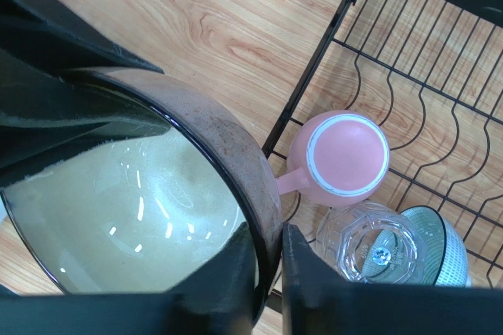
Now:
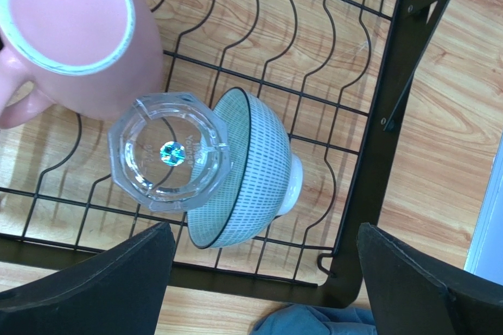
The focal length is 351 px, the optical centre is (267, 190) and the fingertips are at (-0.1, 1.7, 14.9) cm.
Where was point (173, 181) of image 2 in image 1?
[376, 275]
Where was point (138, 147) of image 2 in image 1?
[359, 246]
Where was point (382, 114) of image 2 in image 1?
out of view
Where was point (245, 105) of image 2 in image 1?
[441, 230]
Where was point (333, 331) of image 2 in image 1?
out of view
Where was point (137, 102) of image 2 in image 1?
[366, 215]
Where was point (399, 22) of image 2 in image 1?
out of view
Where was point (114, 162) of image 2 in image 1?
[339, 252]
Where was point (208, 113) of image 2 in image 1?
[414, 233]
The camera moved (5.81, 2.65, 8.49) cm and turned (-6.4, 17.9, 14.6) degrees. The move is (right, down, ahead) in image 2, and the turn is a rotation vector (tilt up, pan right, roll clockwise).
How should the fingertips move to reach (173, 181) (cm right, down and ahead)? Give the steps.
In image 1: (376, 275)
Lens distortion: small
With the camera's turn undone = (376, 275) rotated by (6.4, -17.9, -14.6) degrees = (275, 217)
Shift in x = 275 - 173 = 102 px
Pixels from centre = 275 - 267 = 8 px
Depth = (focal length · move right - pixels from centre · move ahead) / shift = (351 · 5.81 - 8 · 8.49) / 102 = (2039.31 - 67.92) / 102 = 1971.39 / 102 = 19.3 cm
Right of the camera = (x - centre x) · depth / focal length = (173 - 267) · 19.3 / 351 = -5.2 cm
Down from the camera = (y - centre y) · depth / focal length = (181 - 190) · 19.3 / 351 = -0.5 cm
Offset = (right, down, depth) - fingertips = (-5.2, -0.5, 19.3) - (-0.1, 1.7, 14.9) = (-5.1, -2.2, 4.4) cm
Would the fingertips close on that exact spot? no
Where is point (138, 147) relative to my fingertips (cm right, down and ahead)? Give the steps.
In image 1: (359, 246)
Lens distortion: small
With the camera's turn undone = (359, 246) rotated by (6.4, -17.9, -14.6) degrees = (254, 195)
Shift in x = 254 - 138 = 116 px
Pixels from centre = 254 - 267 = -13 px
Depth = (focal length · move right - pixels from centre · move ahead) / shift = (351 · 5.81 - (-13) · 8.49) / 116 = (2039.31 - (-110.37)) / 116 = 2149.68 / 116 = 18.5 cm
Right of the camera = (x - centre x) · depth / focal length = (138 - 267) · 18.5 / 351 = -6.8 cm
Down from the camera = (y - centre y) · depth / focal length = (147 - 190) · 18.5 / 351 = -2.3 cm
Offset = (right, down, depth) - fingertips = (-6.8, -2.3, 18.5) - (-0.1, 1.7, 14.9) = (-6.7, -4.0, 3.6) cm
Would the fingertips close on that exact spot? no
